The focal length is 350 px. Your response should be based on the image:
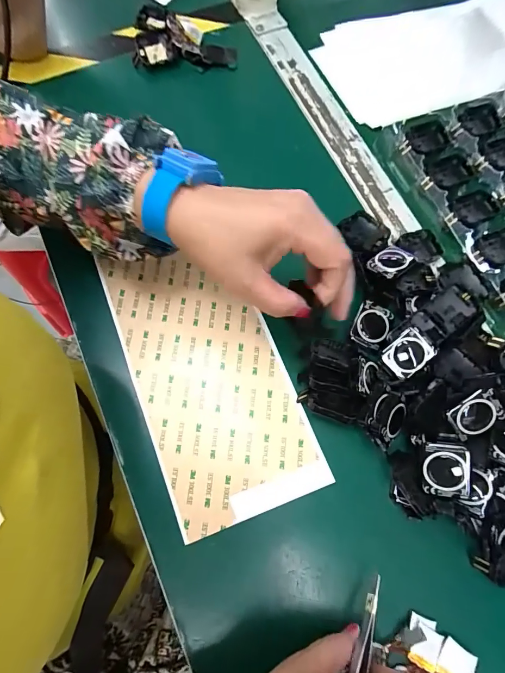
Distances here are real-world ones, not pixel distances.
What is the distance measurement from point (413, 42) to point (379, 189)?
0.277 m

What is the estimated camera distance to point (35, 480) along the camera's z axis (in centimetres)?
17.4

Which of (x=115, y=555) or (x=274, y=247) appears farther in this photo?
(x=115, y=555)

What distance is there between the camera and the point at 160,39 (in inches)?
17.09

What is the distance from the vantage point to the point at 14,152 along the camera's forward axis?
25.0 cm

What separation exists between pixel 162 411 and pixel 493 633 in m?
0.298

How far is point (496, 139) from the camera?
0.391 m

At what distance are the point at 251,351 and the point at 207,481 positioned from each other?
0.115 m

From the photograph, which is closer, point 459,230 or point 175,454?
point 175,454

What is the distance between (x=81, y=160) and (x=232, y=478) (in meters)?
0.247

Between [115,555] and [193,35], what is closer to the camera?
[115,555]

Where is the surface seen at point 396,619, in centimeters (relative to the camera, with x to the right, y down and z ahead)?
(10.3, 20.7, 22.8)

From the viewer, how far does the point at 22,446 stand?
6.89 inches

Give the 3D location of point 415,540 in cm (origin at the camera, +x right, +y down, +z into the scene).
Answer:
(12.5, 15.9, 25.0)

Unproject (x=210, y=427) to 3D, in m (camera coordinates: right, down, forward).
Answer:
(-0.035, 0.078, 0.280)

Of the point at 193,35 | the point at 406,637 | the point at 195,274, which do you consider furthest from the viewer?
the point at 193,35

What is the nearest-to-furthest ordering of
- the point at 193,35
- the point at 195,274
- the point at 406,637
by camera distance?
1. the point at 406,637
2. the point at 195,274
3. the point at 193,35

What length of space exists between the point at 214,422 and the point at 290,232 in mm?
158

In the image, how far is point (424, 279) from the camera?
329mm

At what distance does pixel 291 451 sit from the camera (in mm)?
274

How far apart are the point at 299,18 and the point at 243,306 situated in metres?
0.467

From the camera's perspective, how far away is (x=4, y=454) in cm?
16.7

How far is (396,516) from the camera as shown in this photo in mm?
258
